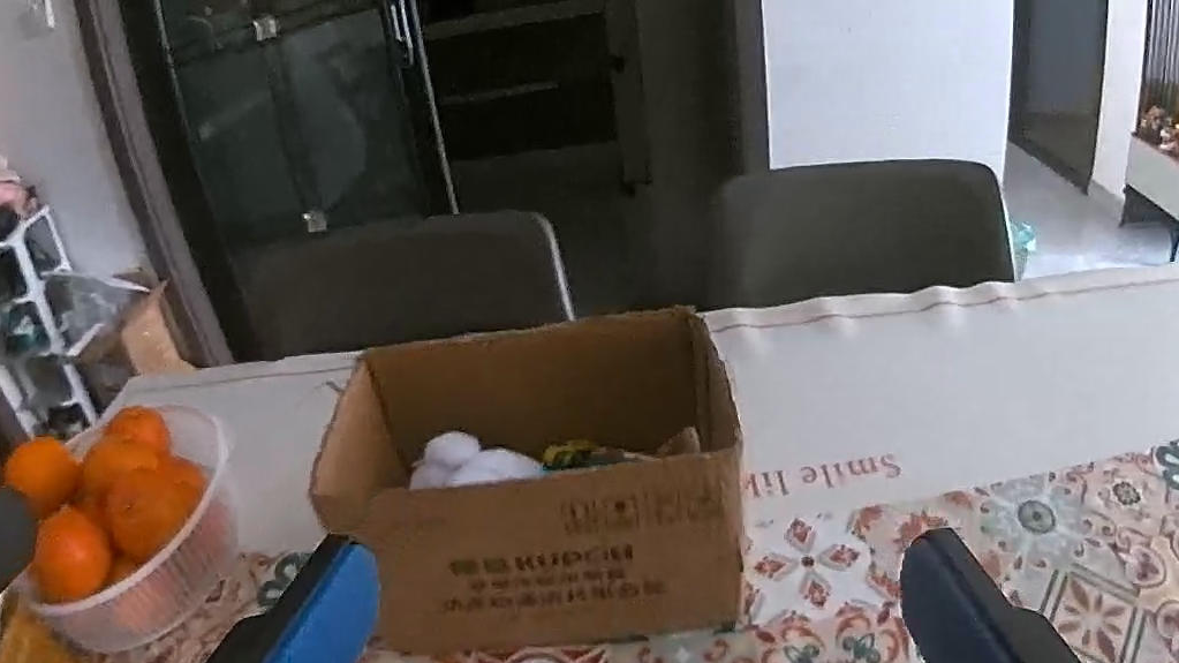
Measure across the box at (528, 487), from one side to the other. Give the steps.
True size: about 20.6 cm
Opposite edges: (508, 332), (550, 645)
Size in the image = sqrt((550 - 508)^2 + (645 - 332)^2) = 316 px
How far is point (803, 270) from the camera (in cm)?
78.2
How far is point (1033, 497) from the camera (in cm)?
48.0
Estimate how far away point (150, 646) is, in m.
0.43
